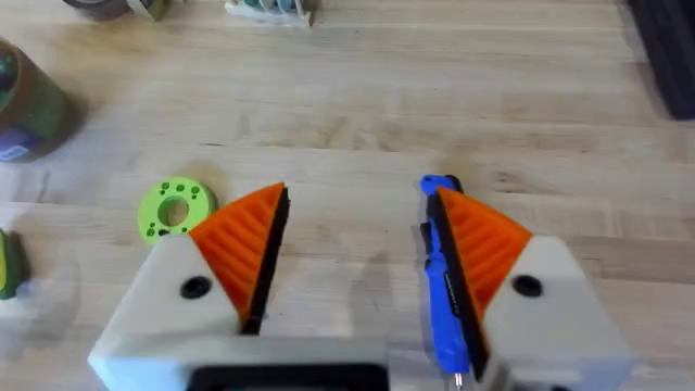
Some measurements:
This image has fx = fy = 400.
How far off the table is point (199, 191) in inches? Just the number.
0.7
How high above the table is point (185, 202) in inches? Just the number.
0.7
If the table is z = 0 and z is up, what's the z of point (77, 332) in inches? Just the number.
0.0
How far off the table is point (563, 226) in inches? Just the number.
0.0
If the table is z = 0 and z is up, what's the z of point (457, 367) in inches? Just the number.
1.4
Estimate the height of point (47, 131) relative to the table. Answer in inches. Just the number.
1.3
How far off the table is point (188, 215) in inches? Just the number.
0.7
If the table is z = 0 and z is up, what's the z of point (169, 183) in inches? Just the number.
0.8
